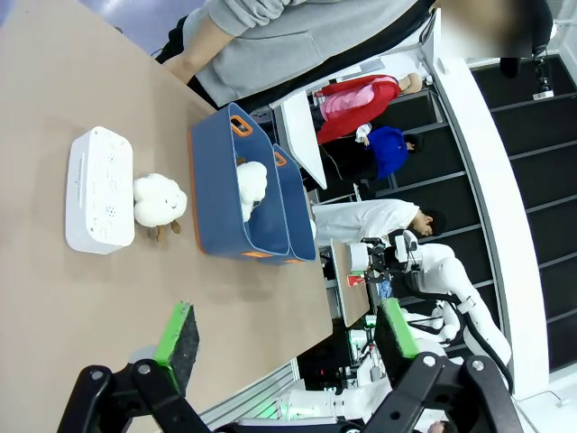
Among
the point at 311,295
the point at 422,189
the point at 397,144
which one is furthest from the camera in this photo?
the point at 422,189

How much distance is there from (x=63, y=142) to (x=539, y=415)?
16.231ft

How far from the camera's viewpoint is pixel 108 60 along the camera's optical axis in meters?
0.400

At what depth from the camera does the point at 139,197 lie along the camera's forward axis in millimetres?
391

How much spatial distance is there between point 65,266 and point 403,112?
555.2cm

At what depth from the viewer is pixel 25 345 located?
219mm

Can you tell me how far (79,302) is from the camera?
0.297 meters

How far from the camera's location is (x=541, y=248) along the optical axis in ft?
11.969

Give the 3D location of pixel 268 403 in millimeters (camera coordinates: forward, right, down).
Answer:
(889, -61, 555)

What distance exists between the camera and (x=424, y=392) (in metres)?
0.082

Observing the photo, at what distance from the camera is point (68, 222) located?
29.5cm

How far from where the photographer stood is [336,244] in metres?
2.310

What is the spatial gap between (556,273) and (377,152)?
324.4 centimetres

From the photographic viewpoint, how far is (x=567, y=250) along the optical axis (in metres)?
3.450

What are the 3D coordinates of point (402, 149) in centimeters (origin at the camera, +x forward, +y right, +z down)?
(332.5, 123.2, -77.6)

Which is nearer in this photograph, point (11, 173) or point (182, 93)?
point (11, 173)

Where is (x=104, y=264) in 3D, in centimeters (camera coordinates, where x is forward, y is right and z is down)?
(34.3, -21.8, 5.1)

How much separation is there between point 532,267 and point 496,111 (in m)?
2.396

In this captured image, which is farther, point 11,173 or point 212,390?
point 212,390

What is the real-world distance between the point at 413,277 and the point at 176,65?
0.889 metres

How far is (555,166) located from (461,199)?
1.656 metres

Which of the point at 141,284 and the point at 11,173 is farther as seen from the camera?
the point at 141,284

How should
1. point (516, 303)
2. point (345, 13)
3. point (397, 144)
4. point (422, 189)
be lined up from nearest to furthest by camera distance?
point (345, 13)
point (397, 144)
point (516, 303)
point (422, 189)
